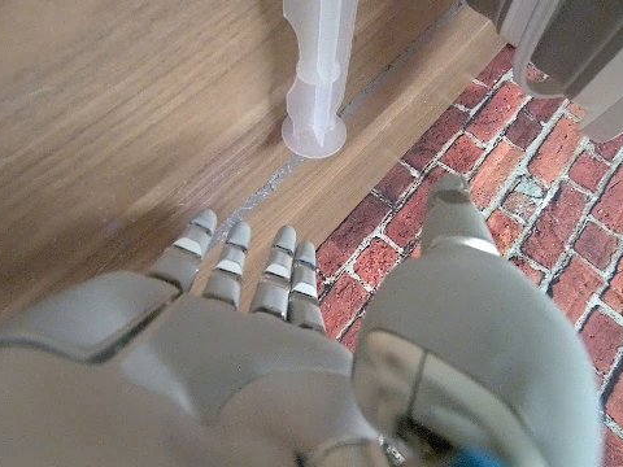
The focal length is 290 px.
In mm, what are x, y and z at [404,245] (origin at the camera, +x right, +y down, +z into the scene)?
(175, 22, 546)

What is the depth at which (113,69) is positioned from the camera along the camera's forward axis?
0.423 ft

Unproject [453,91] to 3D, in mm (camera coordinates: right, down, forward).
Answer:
(294, -270, 608)

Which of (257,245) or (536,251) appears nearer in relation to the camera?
(257,245)

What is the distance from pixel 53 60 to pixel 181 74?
0.053 meters

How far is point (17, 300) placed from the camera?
15.6 centimetres

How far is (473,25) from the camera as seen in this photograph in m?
0.454

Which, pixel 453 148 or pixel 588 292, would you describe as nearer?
pixel 588 292

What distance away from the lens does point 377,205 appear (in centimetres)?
57.8

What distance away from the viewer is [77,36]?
11.4 cm

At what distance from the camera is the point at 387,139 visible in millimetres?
469

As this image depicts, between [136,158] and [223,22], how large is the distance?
8.2 centimetres

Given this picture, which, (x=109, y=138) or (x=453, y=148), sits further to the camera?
(x=453, y=148)

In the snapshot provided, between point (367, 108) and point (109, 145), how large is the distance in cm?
27.9

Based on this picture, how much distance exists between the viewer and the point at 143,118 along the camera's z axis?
0.152 meters

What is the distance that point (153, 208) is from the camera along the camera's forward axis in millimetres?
191

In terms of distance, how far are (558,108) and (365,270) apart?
566 mm

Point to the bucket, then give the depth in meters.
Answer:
(615,52), 0.190 meters
